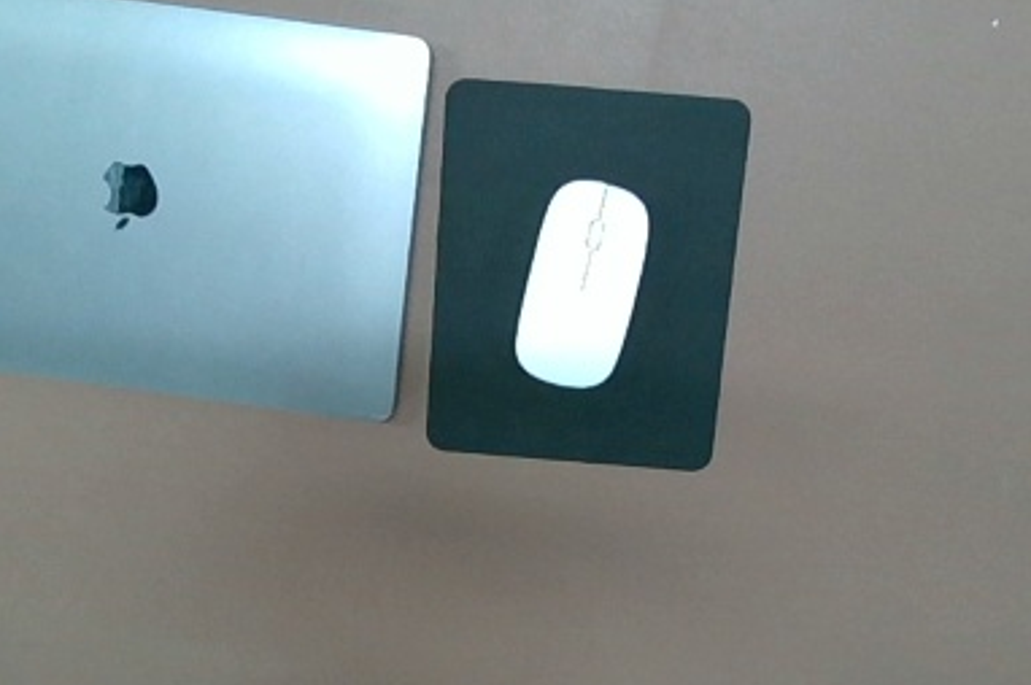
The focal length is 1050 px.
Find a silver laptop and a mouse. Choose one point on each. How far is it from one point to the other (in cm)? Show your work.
Silver laptop: pixel (122, 192), depth ≈ 56.7 cm
Mouse: pixel (589, 252), depth ≈ 57.0 cm
Offset in the image plane ≈ 25.6 cm
Depth offset = 57.0 - 56.7 = 0.3 cm
Total distance = √(offset in the image plane² + depth offset²) = √(25.6² + 0.3²) = 25.6 cm
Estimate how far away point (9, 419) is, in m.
0.603
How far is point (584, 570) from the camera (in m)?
0.612
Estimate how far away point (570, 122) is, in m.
0.559
